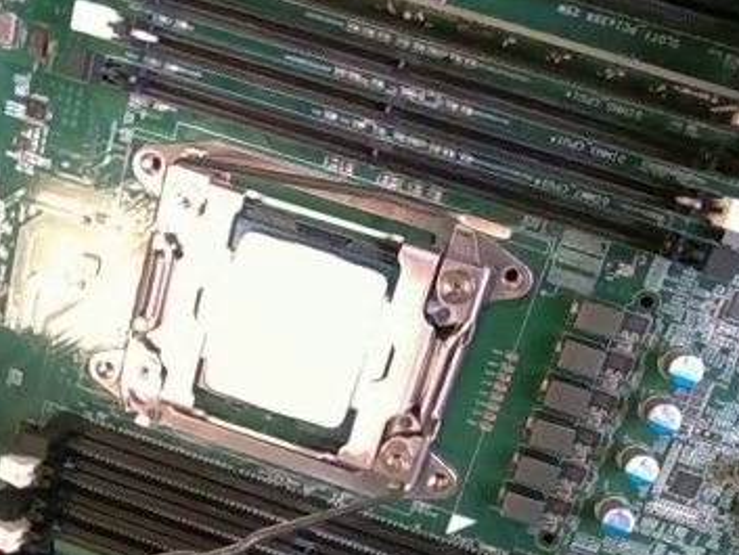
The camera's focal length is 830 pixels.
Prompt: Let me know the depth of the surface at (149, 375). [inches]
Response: 8.5 inches, roughly.

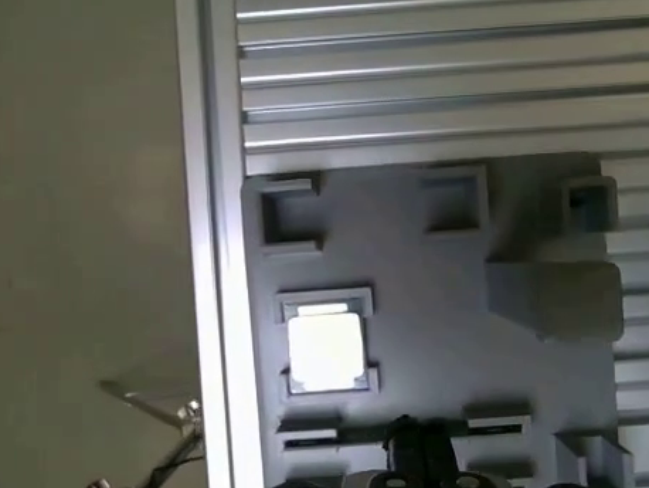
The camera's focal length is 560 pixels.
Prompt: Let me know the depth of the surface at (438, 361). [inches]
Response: 12.6 inches, roughly.

